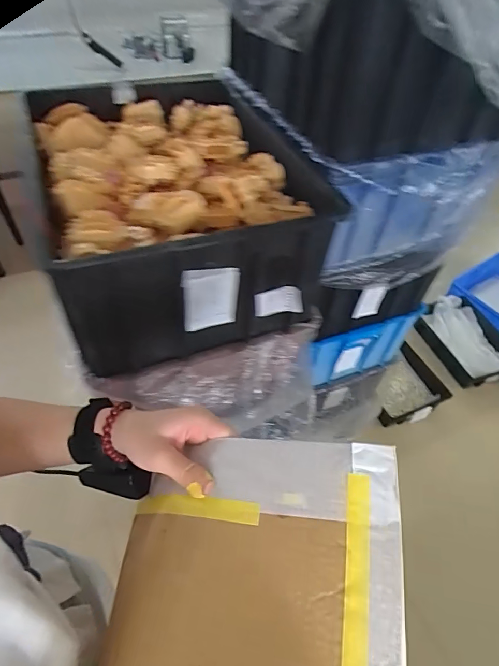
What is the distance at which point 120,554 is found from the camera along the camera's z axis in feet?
3.563

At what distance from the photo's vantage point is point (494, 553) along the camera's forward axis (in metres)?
1.439

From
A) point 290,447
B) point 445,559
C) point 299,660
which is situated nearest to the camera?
point 299,660

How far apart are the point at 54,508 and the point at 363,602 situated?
1.080 meters

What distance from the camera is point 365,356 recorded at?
3.652 ft

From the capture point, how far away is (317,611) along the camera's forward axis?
0.258m

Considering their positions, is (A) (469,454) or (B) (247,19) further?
(A) (469,454)

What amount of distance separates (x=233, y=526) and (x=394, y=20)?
1.969 ft

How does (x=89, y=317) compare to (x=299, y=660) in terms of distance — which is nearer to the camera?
(x=299, y=660)

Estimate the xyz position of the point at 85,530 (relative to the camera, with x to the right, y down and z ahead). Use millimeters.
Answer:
(-444, 534, 1097)

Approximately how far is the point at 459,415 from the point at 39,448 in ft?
5.493

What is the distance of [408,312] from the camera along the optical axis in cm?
101.5

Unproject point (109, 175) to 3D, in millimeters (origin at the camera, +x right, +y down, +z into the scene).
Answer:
(-206, -232, 596)

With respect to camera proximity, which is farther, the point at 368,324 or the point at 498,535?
the point at 498,535

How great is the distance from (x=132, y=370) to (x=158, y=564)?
35.4 centimetres

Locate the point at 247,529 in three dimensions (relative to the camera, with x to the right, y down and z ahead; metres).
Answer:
(-0.001, 0.143, 0.295)

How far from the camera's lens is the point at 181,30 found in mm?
1610

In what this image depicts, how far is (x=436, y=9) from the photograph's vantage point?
0.468 m

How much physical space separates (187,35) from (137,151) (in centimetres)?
129.8

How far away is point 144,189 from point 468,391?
1.595 metres

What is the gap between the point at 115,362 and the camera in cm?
61.0

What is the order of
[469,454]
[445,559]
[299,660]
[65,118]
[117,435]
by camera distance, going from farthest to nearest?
1. [469,454]
2. [445,559]
3. [65,118]
4. [117,435]
5. [299,660]

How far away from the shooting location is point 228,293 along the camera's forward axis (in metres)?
0.575
